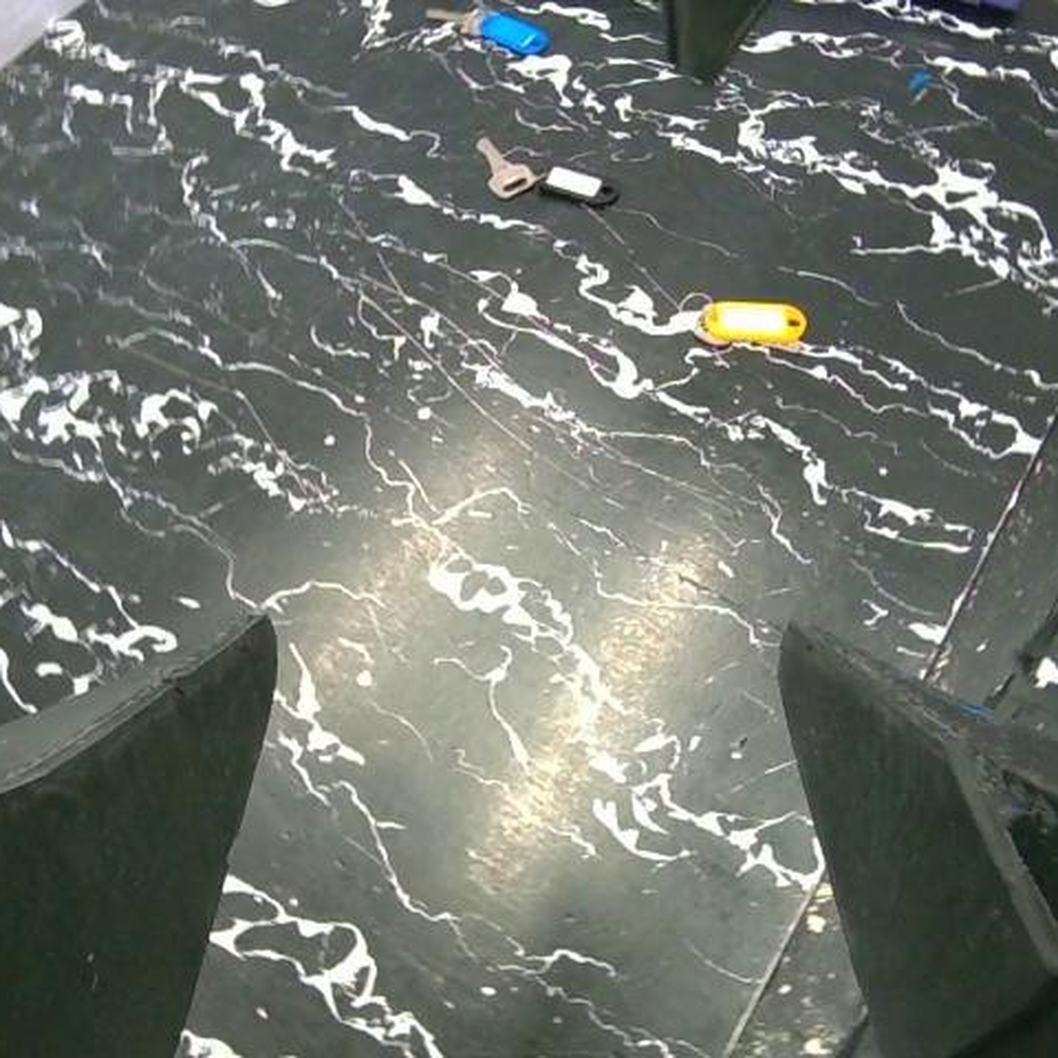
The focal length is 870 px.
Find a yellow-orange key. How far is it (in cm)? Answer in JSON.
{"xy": [732, 320], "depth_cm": 43.0}
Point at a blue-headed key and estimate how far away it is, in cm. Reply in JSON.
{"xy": [505, 31], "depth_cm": 54.7}
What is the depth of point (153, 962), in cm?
10.4
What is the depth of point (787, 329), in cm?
42.5
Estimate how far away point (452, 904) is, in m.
0.33
